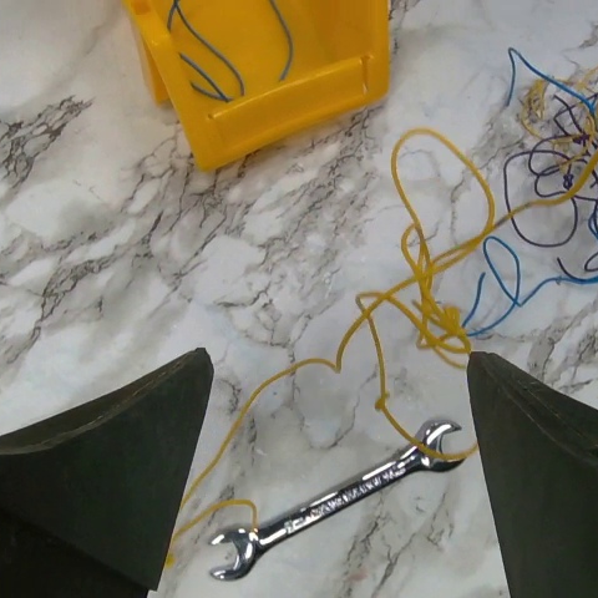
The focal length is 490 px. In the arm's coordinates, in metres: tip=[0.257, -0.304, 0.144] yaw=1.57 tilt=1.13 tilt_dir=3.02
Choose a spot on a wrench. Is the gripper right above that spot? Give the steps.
Wrench: at (251, 542)
Spot straight below the gripper: (293, 392)
Error right in the image ≈ -0.019 m
Error up in the image ≈ -0.076 m
Image right, in the arm's axes = (cos(yaw), sin(yaw)) = (cos(1.57), sin(1.57)) = (0.001, 1.000)
Image up, in the arm's axes = (-sin(yaw), cos(yaw)) = (-1.000, 0.001)
Move = error right * image right + error up * image up = -0.019 * (0.001, 1.000) + (-0.076) * (-1.000, 0.001) = (0.076, -0.019) m
Target = tip + move = (0.257, -0.304) + (0.076, -0.019) = (0.333, -0.323) m
Length of the move = sqrt(0.076^2 + (-0.019)^2) = 0.078 m
Lined up (within 0.02 m)? 0.078 >= 0.02, so no
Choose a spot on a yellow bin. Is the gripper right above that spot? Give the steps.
Yellow bin: at (336, 46)
Spot straight below the gripper: (293, 392)
Error right in the image ≈ 0.015 m
Error up in the image ≈ 0.201 m
Image right, in the arm's axes = (cos(yaw), sin(yaw)) = (cos(1.57), sin(1.57)) = (0.001, 1.000)
Image up, in the arm's axes = (-sin(yaw), cos(yaw)) = (-1.000, 0.001)
Move = error right * image right + error up * image up = 0.015 * (0.001, 1.000) + 0.201 * (-1.000, 0.001) = (-0.201, 0.015) m
Target = tip + move = (0.257, -0.304) + (-0.201, 0.015) = (0.056, -0.289) m
Length of the move = sqrt((-0.201)^2 + 0.015^2) = 0.202 m
Lined up (within 0.02 m)? 0.202 >= 0.02, so no
